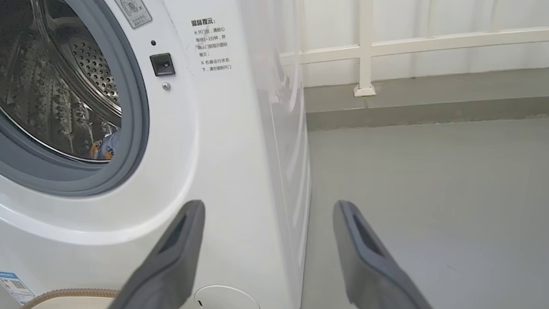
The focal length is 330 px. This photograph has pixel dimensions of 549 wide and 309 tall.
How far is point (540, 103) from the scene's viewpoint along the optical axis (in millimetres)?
987

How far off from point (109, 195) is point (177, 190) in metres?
0.116

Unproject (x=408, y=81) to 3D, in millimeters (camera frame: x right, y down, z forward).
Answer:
(489, -264, 1204)

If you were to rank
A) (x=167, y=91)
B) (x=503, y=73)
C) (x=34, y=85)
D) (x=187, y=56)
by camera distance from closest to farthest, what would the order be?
(x=187, y=56) → (x=167, y=91) → (x=34, y=85) → (x=503, y=73)

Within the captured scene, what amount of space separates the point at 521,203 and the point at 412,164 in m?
0.259

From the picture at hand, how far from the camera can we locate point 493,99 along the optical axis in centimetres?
100.8

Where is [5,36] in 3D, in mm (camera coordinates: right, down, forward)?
(-476, -209, 544)

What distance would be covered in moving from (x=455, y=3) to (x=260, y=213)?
101.2 cm

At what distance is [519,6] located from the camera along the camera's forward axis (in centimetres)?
101.1

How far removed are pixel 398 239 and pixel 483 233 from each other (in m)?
0.167

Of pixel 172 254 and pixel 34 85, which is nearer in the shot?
pixel 172 254

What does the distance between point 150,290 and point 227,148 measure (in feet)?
0.975

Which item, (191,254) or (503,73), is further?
(503,73)

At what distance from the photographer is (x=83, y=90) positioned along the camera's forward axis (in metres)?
0.680

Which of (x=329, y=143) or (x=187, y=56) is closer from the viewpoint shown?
(x=187, y=56)

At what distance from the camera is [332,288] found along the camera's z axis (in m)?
0.615

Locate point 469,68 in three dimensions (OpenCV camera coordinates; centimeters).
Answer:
(70.1, -30.6, 118.6)

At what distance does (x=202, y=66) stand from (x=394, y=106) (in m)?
0.876

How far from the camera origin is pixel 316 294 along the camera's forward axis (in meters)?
0.611

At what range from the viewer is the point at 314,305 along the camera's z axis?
58.9cm

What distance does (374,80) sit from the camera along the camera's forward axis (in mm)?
1236

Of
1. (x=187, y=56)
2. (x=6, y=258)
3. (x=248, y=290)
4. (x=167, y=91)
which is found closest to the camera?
(x=187, y=56)

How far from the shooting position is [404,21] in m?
1.068
